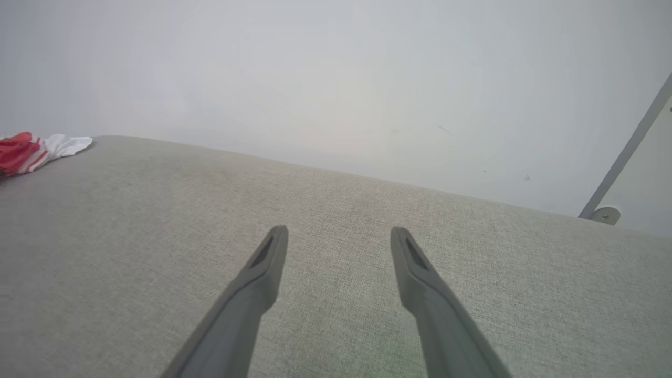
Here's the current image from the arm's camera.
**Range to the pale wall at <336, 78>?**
The camera is 430 mm from the pale wall at <336, 78>.

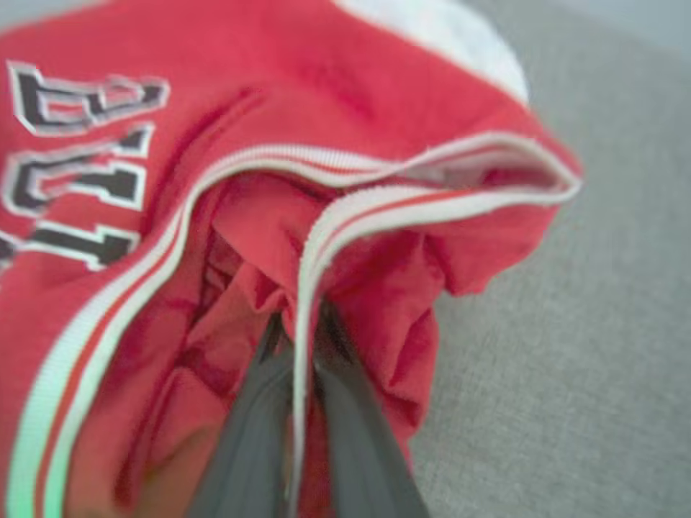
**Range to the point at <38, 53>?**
The camera is 122 mm from the point at <38, 53>.

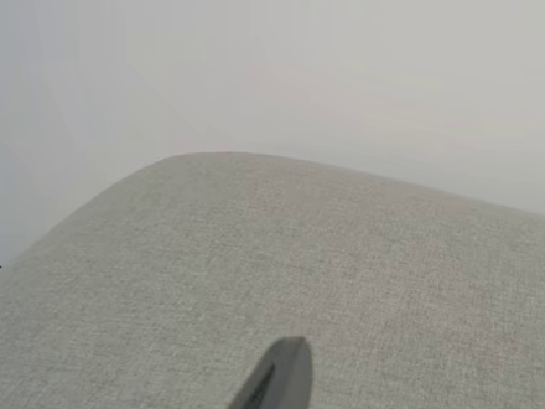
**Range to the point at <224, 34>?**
The camera is 598 mm from the point at <224, 34>.

